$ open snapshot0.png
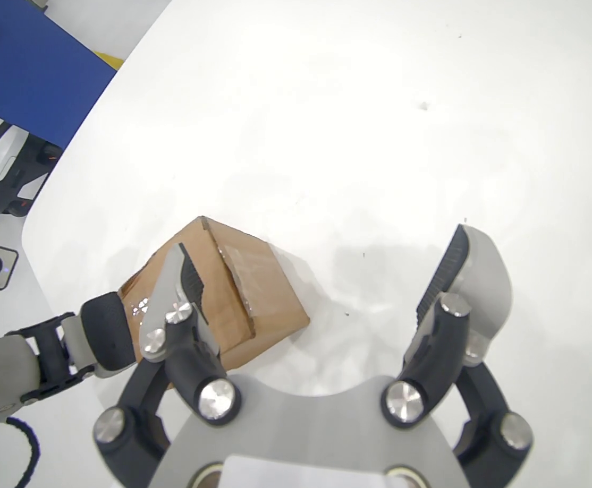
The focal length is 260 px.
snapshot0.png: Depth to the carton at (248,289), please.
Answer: 14.5 centimeters
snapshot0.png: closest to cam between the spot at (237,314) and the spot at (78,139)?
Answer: the spot at (237,314)
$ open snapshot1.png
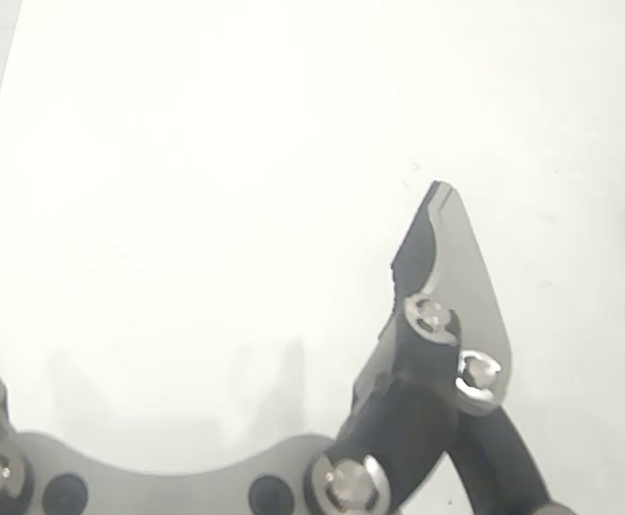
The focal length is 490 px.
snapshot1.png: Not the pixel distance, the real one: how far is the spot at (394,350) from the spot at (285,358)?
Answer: 19.6 centimeters
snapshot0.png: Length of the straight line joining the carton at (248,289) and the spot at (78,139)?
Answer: 49.5 centimeters
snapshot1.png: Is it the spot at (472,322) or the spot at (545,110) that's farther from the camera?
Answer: the spot at (545,110)
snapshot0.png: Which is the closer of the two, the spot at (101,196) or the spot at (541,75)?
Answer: the spot at (541,75)
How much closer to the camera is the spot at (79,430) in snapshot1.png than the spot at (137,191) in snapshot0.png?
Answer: 7.3 centimeters
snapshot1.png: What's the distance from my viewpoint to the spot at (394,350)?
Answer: 9.0 centimeters
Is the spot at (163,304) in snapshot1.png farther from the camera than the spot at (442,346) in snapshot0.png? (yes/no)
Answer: yes
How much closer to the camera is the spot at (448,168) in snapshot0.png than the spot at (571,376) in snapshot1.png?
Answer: 10.5 centimeters
